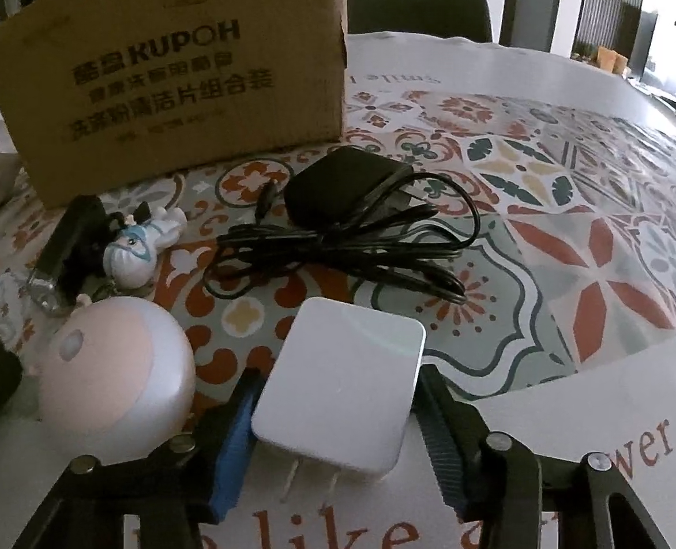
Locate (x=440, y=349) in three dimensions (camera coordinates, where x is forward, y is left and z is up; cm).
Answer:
(13.4, -4.0, -2.9)

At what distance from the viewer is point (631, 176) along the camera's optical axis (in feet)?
0.754

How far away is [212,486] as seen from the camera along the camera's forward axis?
6.5 centimetres

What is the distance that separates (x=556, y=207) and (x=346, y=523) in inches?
8.17

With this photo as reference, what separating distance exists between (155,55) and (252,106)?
0.069 metres

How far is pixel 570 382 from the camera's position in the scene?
12.0 centimetres

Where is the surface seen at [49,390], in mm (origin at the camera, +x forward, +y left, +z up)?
(90, 102, -40)

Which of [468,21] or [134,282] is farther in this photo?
[468,21]

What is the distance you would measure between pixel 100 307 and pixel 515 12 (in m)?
3.804

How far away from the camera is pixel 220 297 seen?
15.2 centimetres

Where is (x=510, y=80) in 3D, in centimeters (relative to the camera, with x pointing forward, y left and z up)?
(35.9, -21.5, 24.4)

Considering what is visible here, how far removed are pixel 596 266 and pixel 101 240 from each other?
0.274 meters

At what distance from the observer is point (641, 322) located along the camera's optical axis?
5.34 inches

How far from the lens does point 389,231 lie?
15.8 centimetres

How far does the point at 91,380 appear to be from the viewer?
3.57 inches

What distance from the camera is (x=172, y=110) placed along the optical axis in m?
0.180

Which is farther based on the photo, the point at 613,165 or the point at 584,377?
the point at 613,165

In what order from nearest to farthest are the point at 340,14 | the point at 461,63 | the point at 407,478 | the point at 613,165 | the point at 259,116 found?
the point at 407,478 → the point at 340,14 → the point at 259,116 → the point at 613,165 → the point at 461,63

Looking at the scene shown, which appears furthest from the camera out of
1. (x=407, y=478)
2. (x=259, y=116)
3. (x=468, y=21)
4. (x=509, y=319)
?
(x=468, y=21)

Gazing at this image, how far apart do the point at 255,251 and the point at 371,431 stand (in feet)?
0.288

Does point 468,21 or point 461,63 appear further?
point 468,21

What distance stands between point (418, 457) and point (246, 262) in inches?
4.09

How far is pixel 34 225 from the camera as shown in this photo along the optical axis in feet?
0.648
